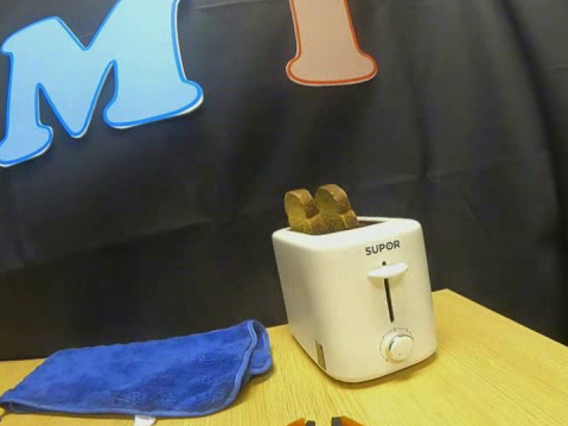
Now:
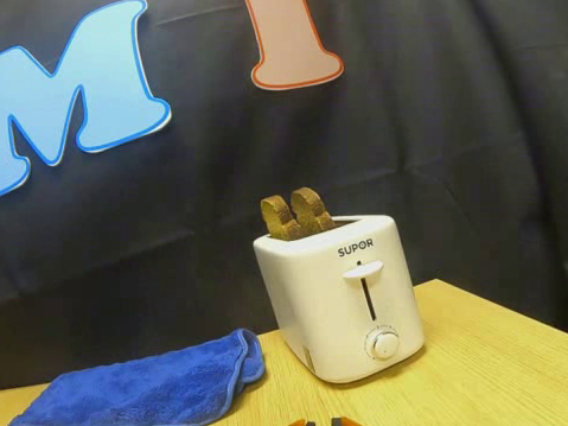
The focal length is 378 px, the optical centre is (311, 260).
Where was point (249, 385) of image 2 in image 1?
[256, 377]
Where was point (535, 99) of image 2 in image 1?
[564, 119]
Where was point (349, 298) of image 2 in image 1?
[370, 297]
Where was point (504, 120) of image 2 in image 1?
[531, 137]
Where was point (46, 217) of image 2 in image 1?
[63, 189]
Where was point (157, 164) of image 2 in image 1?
[180, 147]
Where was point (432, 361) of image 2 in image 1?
[442, 368]
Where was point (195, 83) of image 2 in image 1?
[229, 70]
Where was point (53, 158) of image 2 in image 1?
[78, 130]
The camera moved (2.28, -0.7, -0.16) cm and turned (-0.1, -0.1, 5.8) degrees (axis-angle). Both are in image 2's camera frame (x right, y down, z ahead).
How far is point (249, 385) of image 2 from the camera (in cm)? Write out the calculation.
Same point in image 1: (256, 377)
Lens distortion: too large to triangulate
Depth ≈ 41.9 cm
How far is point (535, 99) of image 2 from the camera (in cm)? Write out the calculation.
Same point in image 1: (564, 119)
Lens distortion: too large to triangulate
Depth ≈ 42.8 cm
